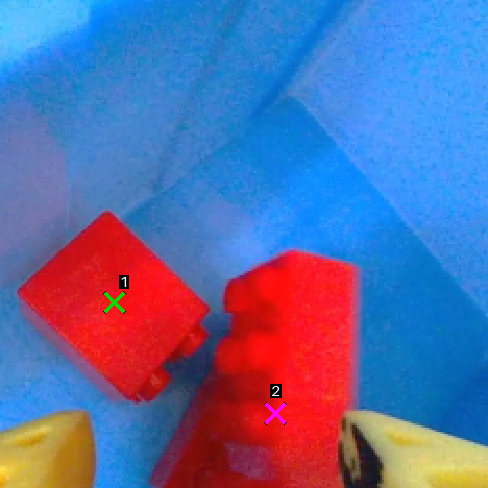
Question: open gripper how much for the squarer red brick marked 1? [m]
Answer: approximately 0.040 m

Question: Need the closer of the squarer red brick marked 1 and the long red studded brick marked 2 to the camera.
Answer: the long red studded brick

